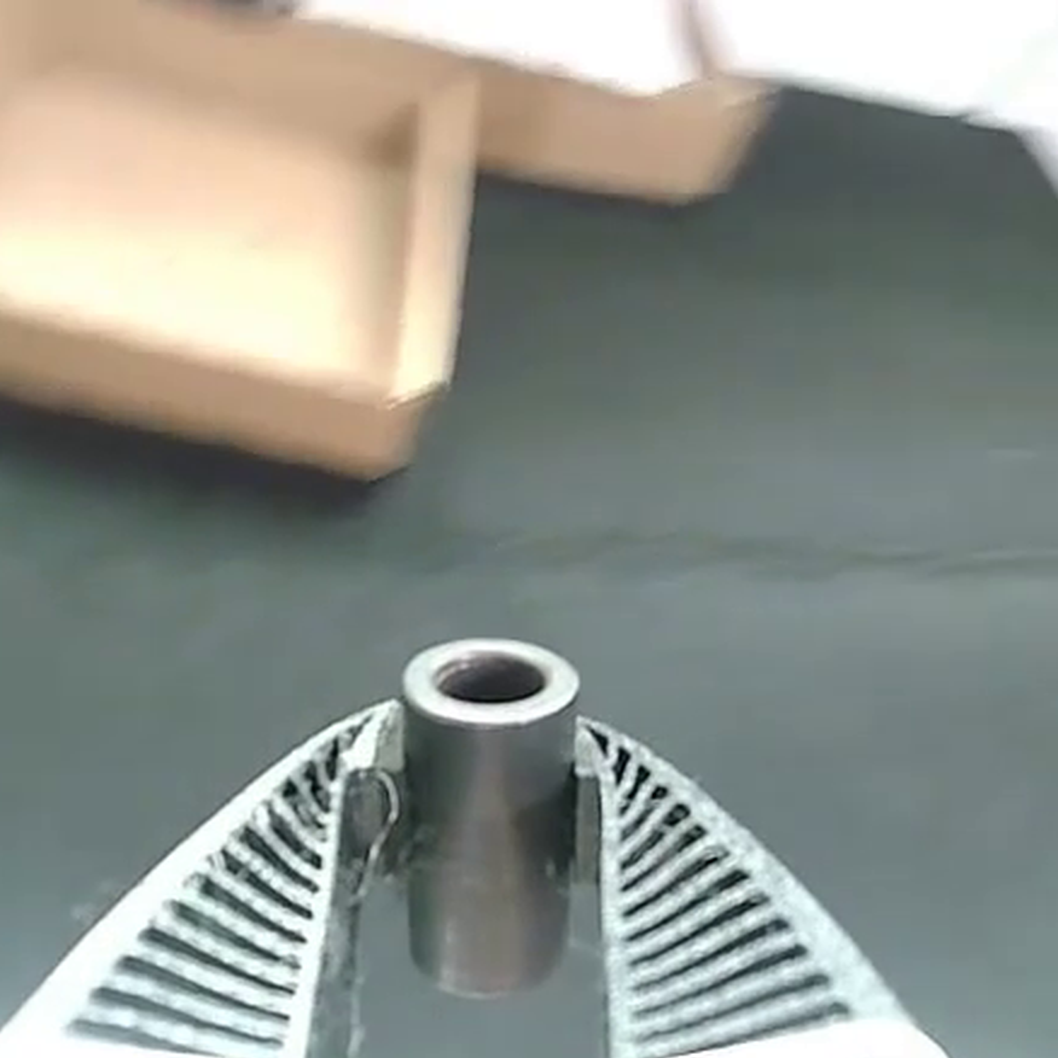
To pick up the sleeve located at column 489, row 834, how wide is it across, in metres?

0.02 m

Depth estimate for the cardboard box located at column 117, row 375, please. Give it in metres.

0.32 m

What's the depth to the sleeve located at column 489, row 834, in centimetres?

12 cm

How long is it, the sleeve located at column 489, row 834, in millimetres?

42 mm

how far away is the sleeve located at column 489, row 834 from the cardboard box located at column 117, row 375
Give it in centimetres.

25 cm

